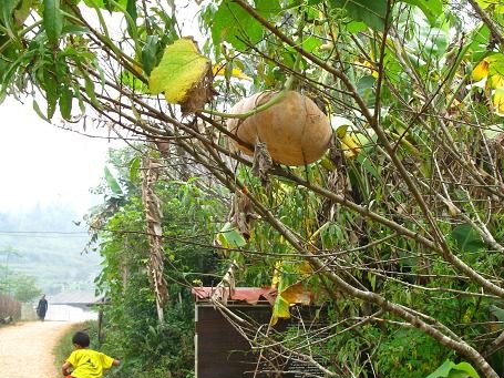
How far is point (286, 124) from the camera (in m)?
1.466
